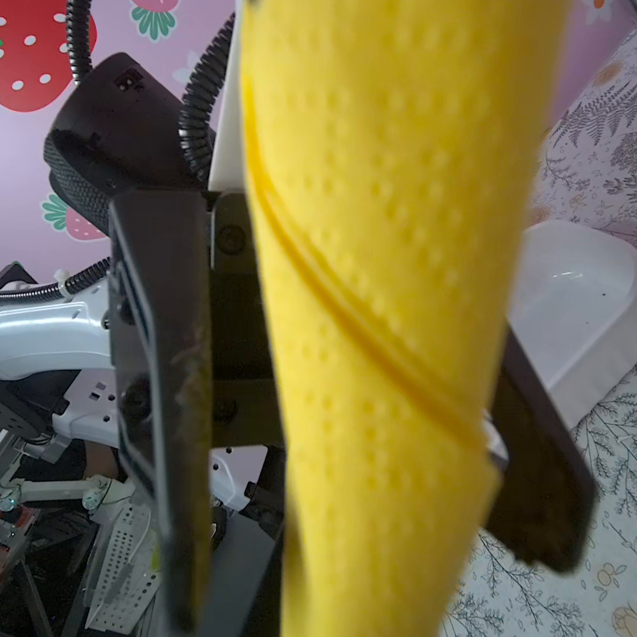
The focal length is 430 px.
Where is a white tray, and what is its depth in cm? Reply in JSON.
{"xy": [584, 305], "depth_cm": 41.9}
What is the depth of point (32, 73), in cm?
57.0
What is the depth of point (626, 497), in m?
0.304
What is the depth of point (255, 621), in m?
0.063
